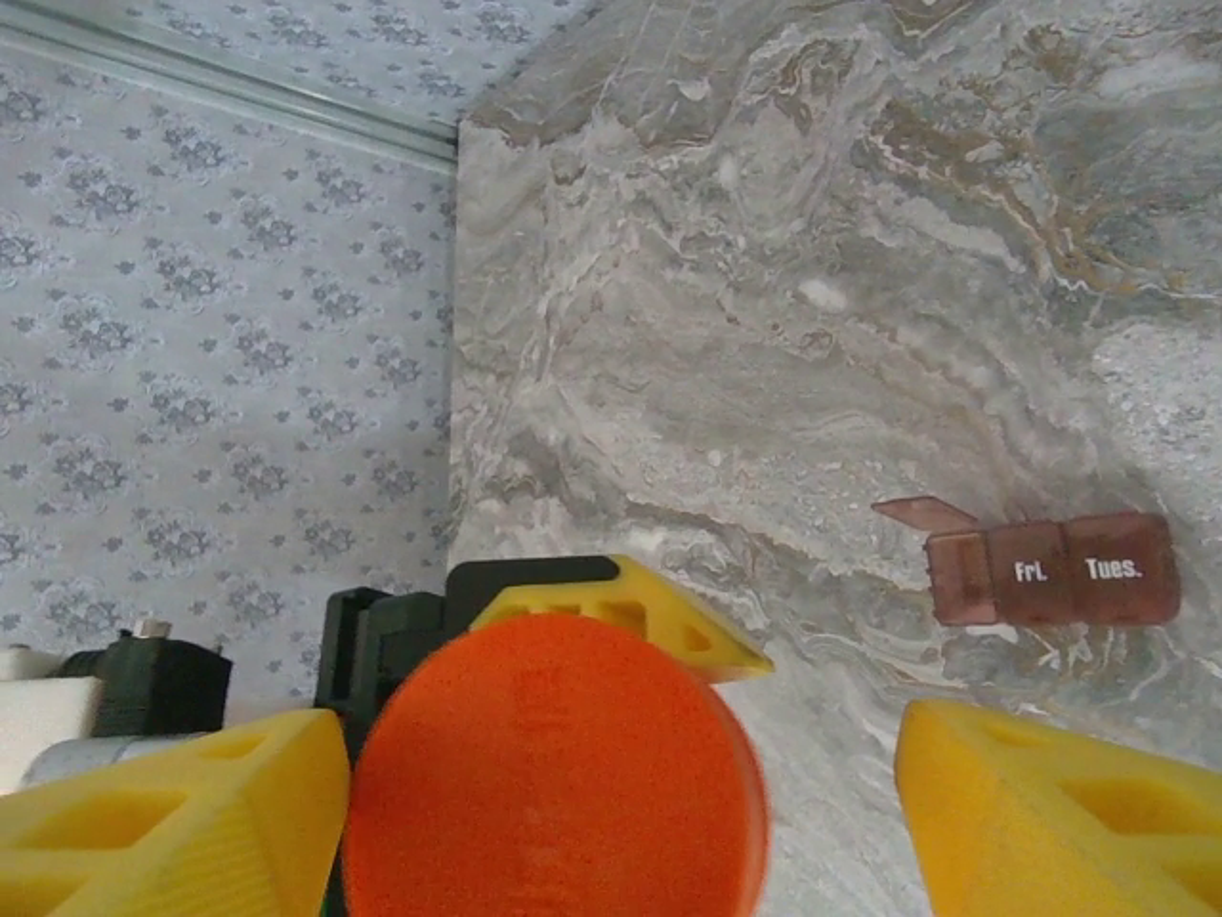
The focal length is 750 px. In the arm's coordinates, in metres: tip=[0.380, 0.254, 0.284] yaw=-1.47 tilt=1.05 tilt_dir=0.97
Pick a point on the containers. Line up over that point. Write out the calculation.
Containers: at (1053, 568)
Going straight down, the gripper lands at: (622, 741)
Gap right in the image ≈ -0.048 m, ignoring height (the point only appears right of the landing spot because of the viewpoint)
Gap up in the image ≈ 0.019 m
Image right, in the arm's axes = (cos(yaw), sin(yaw)) = (cos(-1.47), sin(-1.47)) = (0.101, -0.995)
Image up, in the arm's axes = (-sin(yaw), cos(yaw)) = (0.995, 0.101)
Move = gap right × image right + gap up × image up = -0.048 × (0.101, -0.995) + 0.019 × (0.995, 0.101) = (0.014, 0.050) m
New position = tip + move = (0.380, 0.254) + (0.014, 0.050) = (0.394, 0.304) m
Length of the move = √(0.014² + 0.050²) = 0.052 m
Lined up before the move (within 0.02 m)? 0.052 ≥ 0.02, so no
